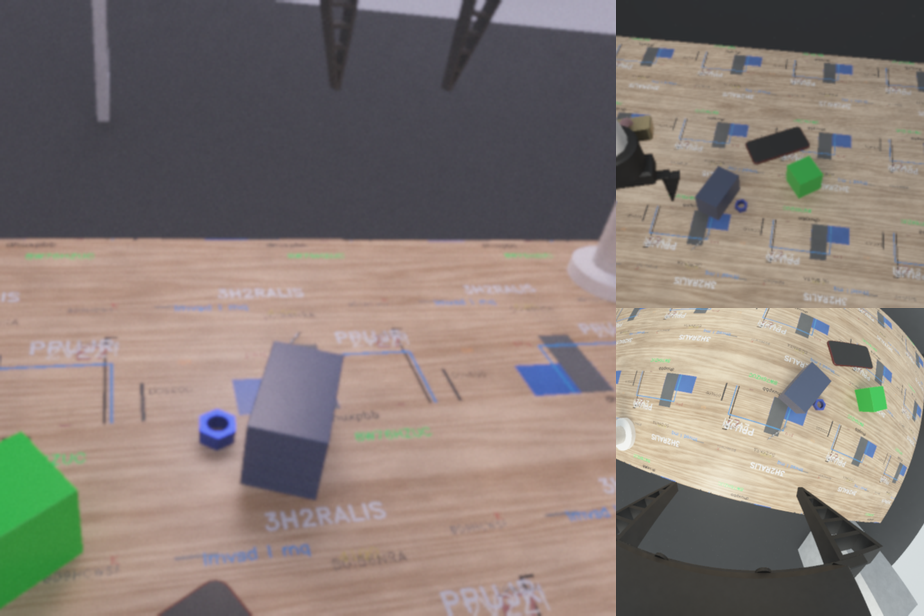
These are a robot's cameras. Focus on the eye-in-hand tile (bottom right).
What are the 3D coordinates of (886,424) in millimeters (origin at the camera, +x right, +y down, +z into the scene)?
(373, -114, 363)

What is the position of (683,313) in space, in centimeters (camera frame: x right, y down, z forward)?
(-20.1, -38.2, 19.2)

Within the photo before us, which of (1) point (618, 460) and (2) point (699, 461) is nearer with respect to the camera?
(2) point (699, 461)

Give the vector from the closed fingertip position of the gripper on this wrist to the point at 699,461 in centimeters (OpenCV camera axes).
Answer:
(-13.5, -2.3, 20.6)

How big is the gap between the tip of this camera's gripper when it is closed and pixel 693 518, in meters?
1.214

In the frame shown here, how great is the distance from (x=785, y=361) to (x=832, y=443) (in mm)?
225

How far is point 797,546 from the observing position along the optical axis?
1.318 m

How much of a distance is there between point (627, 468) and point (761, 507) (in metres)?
1.214

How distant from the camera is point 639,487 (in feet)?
2.992

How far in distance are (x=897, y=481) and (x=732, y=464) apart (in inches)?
24.36

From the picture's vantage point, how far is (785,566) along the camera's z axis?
1422mm

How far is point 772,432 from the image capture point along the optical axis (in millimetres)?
324

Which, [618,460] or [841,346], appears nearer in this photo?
[841,346]

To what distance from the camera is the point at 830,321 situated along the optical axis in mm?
252

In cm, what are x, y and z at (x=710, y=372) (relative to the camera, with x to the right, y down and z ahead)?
(-12.3, -19.5, 26.3)

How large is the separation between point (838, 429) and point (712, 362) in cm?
33.7

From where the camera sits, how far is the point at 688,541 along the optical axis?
113.8cm

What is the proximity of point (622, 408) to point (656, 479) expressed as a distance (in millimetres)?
884

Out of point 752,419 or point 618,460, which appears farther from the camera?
point 618,460

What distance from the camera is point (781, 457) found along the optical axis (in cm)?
34.4

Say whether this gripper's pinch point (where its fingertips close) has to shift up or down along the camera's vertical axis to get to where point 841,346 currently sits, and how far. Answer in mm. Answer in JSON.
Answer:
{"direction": "up", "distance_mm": 315}

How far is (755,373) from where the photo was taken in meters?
0.279

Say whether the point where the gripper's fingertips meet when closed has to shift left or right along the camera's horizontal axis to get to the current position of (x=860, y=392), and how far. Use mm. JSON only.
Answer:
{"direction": "right", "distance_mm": 260}

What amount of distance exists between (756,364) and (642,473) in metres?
1.209

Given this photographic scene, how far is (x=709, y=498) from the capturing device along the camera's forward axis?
3.369 feet
